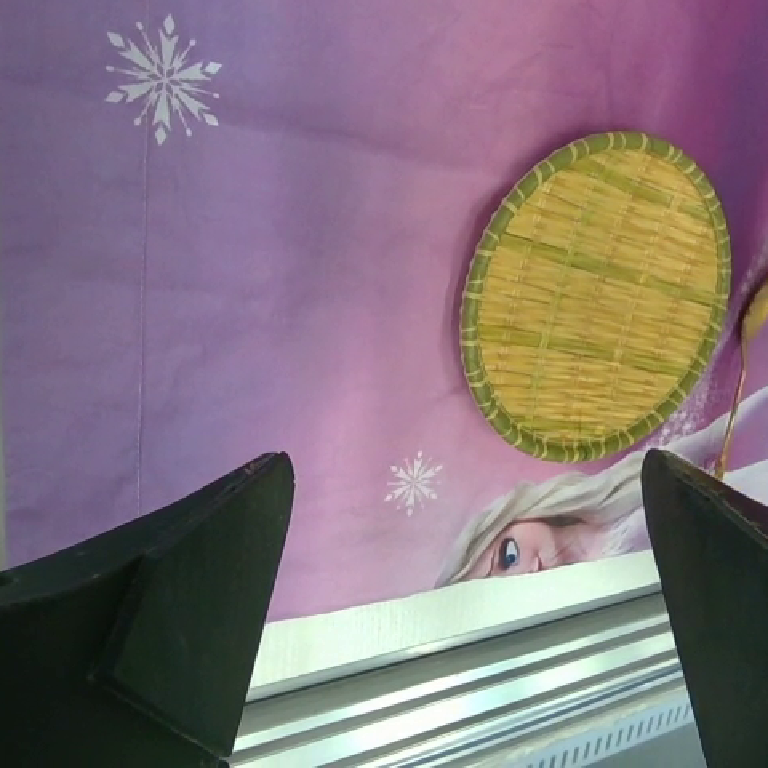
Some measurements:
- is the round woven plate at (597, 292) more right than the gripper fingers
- yes
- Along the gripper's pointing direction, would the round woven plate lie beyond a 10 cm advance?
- yes
